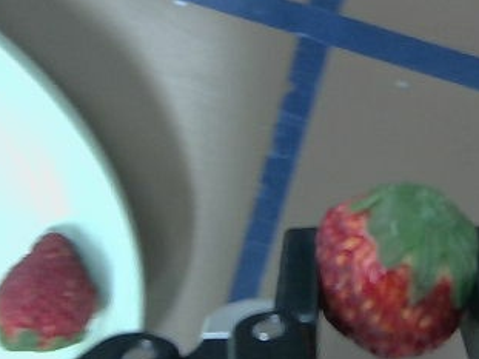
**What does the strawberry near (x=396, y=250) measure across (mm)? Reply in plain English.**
The physical width of the strawberry near (x=396, y=250) comes out to 29 mm.

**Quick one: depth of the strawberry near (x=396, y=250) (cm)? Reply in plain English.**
Looking through the camera, the strawberry near (x=396, y=250) is about 12.8 cm away.

